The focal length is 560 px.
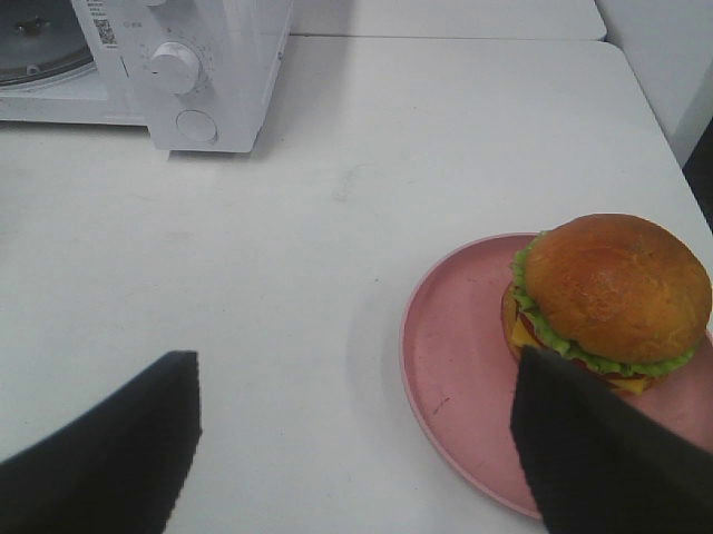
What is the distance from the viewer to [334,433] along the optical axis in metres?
0.365

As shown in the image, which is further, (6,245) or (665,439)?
(6,245)

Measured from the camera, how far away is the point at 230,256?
46.2 centimetres

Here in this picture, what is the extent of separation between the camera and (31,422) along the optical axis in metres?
0.373

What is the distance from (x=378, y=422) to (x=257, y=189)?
0.805ft

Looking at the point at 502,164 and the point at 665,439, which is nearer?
the point at 665,439

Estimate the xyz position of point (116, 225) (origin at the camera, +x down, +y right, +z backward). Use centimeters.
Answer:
(-1.8, -20.9, -48.6)

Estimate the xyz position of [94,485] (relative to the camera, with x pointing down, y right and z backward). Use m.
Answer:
(0.032, -0.035, -0.074)

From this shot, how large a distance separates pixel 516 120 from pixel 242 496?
0.437 m

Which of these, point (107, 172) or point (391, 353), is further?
point (107, 172)

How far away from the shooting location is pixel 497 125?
572mm

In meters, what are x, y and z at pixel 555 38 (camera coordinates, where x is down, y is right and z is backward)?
(-0.251, 0.240, -0.679)

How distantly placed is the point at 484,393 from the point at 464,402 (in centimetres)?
1.6

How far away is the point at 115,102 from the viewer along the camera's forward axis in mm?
491

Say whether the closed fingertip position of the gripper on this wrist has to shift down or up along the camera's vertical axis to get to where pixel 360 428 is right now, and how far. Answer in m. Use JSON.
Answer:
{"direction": "down", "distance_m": 0.089}

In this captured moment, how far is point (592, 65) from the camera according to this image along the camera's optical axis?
2.106ft

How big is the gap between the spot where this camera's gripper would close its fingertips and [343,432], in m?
0.261

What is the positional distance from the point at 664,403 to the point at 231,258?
0.332 m

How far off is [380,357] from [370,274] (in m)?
0.076

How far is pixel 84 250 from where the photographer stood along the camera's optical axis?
46.7 cm

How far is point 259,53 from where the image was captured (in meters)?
0.524

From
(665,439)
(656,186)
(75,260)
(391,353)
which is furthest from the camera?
(656,186)

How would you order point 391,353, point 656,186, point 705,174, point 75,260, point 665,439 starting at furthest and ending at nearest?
point 705,174
point 656,186
point 75,260
point 391,353
point 665,439

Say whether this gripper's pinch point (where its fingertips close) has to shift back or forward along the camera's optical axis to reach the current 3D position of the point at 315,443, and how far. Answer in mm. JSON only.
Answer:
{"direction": "forward", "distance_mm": 241}

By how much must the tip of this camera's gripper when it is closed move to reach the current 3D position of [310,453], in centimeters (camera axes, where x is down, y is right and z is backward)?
(10.2, -3.0, -23.7)

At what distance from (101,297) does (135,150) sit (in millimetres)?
176

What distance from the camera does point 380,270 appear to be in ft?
1.477
